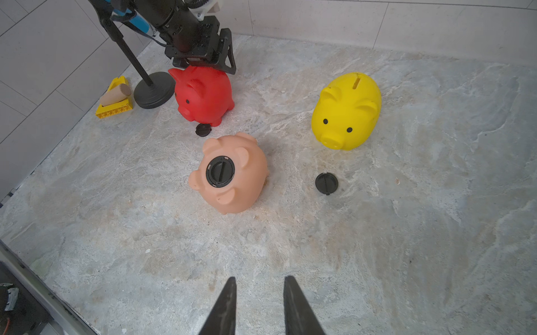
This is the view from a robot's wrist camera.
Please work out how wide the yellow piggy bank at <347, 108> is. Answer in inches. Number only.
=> 3.5
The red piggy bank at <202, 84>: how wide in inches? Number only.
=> 4.4
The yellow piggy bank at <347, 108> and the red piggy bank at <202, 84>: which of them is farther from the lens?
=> red piggy bank
